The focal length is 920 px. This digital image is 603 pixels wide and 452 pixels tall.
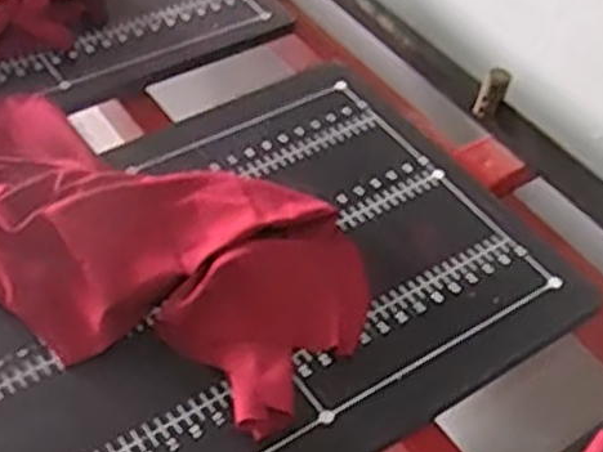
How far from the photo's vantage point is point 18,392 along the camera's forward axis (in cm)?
72.1

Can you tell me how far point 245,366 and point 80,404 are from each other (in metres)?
0.13

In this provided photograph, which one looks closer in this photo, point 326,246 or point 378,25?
point 326,246

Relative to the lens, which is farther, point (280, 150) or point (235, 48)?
point (235, 48)

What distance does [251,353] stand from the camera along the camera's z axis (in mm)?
733

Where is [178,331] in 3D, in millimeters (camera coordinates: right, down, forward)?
(-100, 85, 741)

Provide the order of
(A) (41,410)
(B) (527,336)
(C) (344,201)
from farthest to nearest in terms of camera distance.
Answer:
1. (C) (344,201)
2. (B) (527,336)
3. (A) (41,410)

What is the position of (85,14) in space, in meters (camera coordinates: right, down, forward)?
(-0.248, -0.242, 1.048)

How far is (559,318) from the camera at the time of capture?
0.79 m

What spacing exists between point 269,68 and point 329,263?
13.94 inches

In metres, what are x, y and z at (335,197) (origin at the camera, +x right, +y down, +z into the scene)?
(0.033, -0.027, 0.880)

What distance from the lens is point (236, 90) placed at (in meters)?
1.06

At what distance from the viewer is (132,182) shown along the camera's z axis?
829mm

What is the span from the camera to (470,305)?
0.80m

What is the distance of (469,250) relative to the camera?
84.6 centimetres

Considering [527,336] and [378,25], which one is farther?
[378,25]

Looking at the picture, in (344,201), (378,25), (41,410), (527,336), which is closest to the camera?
(41,410)

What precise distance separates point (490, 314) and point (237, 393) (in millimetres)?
237

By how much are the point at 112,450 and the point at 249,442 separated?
0.10 m

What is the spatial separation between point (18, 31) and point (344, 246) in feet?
1.50

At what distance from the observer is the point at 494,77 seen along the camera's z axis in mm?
940

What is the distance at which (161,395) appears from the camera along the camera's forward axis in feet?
2.35

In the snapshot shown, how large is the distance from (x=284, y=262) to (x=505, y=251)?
214 millimetres
